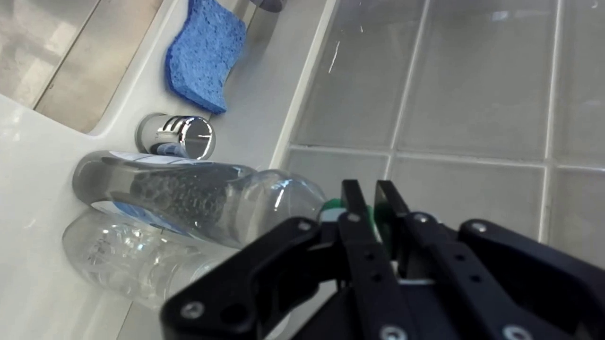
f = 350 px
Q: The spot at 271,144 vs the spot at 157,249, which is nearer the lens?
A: spot at 157,249
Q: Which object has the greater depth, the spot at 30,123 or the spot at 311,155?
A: spot at 311,155
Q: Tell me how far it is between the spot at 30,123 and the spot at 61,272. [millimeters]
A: 113
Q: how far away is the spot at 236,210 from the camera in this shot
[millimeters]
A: 197
